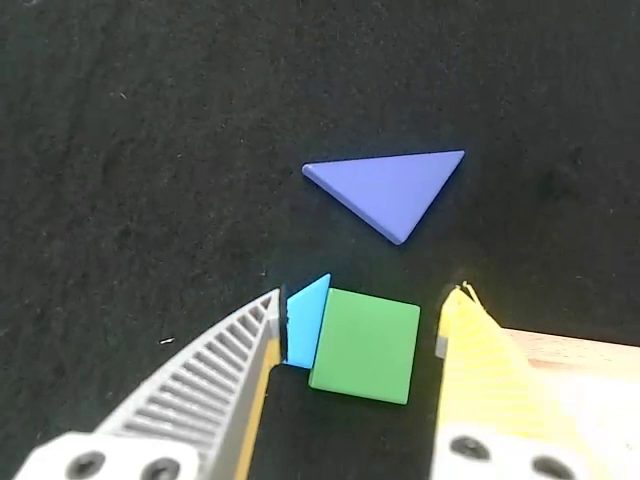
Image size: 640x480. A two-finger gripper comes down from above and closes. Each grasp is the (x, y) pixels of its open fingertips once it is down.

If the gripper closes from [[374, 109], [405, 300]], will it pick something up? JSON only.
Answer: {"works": true}

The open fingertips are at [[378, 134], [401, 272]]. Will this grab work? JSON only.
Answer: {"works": true}

